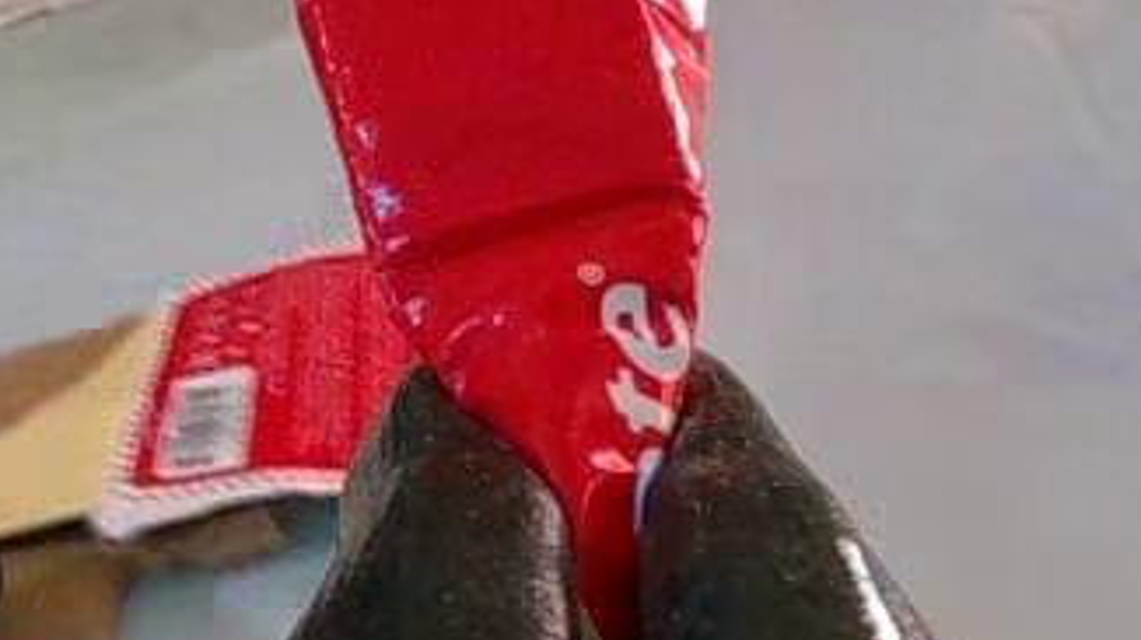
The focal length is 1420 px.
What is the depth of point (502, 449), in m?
0.081
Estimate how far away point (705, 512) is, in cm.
7.2
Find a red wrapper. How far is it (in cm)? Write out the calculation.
Location: (526, 159)
Edges: (383, 283), (709, 215)
Span in pixels = sqrt((709 - 383)**2 + (283 - 215)**2) = 333 px
Real span ~ 2.2 cm
Distance = focal length * real span / span in pixels = 1420 * 2.2 / 333 = 9.4 cm
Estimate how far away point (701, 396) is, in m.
0.087
